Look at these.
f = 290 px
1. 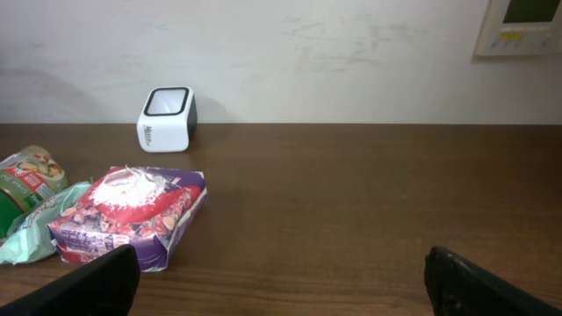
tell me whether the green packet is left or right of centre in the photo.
left
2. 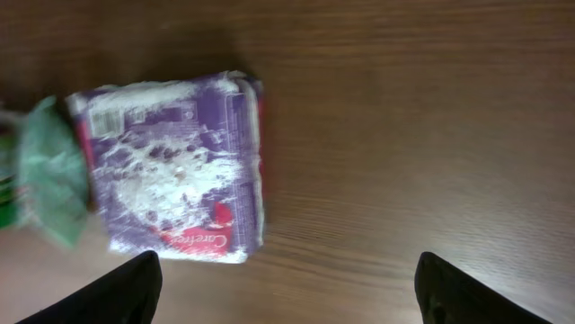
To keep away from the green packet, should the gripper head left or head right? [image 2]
right
